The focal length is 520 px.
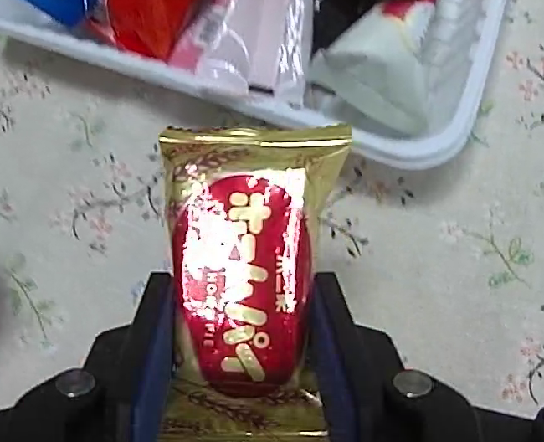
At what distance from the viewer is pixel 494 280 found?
0.181m

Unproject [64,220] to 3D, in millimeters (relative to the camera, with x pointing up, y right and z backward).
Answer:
(-1, -94, -221)

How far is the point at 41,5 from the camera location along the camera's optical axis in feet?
0.789

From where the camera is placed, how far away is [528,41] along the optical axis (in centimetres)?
22.1

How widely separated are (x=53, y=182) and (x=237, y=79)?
105mm

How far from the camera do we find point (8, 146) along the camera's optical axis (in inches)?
9.66

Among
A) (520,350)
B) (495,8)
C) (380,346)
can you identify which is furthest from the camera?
(495,8)

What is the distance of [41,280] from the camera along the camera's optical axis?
210 mm

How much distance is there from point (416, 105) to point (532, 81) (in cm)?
7.2

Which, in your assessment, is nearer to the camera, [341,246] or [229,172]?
[229,172]

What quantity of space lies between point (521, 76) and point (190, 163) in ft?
0.560

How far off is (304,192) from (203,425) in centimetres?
6.2

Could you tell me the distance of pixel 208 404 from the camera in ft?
0.379

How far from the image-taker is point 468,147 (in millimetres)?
205

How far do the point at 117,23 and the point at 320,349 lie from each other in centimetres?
20.2

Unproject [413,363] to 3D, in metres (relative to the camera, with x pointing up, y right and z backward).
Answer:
(-0.052, 0.051, -0.175)

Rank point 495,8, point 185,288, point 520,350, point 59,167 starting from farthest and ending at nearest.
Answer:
point 59,167
point 495,8
point 520,350
point 185,288

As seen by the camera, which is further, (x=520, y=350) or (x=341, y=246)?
(x=341, y=246)

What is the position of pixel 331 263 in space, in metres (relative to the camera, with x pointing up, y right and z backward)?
(-0.016, 0.023, -0.196)

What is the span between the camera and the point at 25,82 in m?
0.263

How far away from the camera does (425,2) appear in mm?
183

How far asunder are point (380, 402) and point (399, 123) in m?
0.138

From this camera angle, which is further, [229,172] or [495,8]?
[495,8]
